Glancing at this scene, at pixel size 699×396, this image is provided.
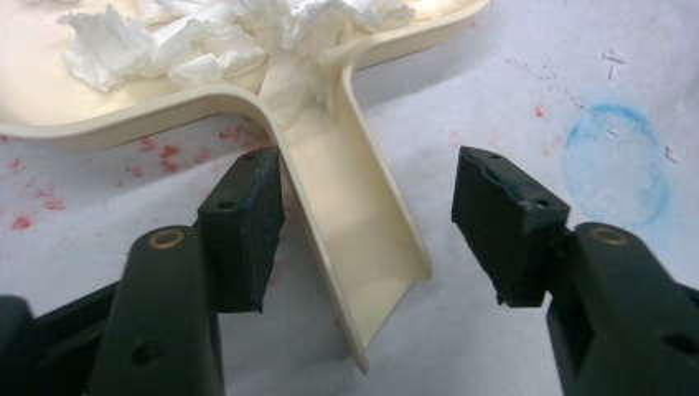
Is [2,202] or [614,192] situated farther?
[614,192]

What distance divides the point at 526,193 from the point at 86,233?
0.382 feet

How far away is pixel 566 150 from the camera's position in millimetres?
132

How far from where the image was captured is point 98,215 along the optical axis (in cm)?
10.3

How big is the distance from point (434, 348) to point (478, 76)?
0.317 feet

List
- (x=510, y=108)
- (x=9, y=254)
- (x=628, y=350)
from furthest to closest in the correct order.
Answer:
1. (x=510, y=108)
2. (x=9, y=254)
3. (x=628, y=350)

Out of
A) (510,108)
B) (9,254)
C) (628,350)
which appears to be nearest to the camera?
(628,350)

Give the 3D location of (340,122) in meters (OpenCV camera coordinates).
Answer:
(-0.003, -0.025, 0.119)

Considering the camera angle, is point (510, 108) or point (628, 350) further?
point (510, 108)

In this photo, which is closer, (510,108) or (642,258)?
(642,258)

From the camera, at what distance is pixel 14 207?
10.1 centimetres

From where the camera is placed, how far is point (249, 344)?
0.341 feet

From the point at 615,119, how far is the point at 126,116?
0.168 meters

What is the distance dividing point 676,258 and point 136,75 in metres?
0.197

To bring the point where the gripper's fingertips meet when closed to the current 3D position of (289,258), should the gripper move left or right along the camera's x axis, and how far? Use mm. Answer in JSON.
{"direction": "left", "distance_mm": 23}

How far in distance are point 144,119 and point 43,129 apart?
0.028m

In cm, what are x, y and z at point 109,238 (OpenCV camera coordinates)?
(-6.9, 1.2, 10.3)

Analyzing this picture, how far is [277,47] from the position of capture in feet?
0.317

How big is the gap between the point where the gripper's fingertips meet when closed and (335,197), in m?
0.013

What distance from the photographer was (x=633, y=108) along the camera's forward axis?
140mm

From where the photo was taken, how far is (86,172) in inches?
4.13

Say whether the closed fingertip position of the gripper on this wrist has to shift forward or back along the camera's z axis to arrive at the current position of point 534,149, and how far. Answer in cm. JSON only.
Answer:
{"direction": "forward", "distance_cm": 2.2}

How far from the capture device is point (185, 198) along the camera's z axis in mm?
108

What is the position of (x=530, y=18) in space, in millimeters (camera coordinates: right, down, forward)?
(71, -71, 140)

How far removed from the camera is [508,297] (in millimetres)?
77

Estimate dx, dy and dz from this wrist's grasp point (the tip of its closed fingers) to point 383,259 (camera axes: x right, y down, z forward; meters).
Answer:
(0.006, 0.024, 0.007)

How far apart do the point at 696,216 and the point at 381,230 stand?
124 mm
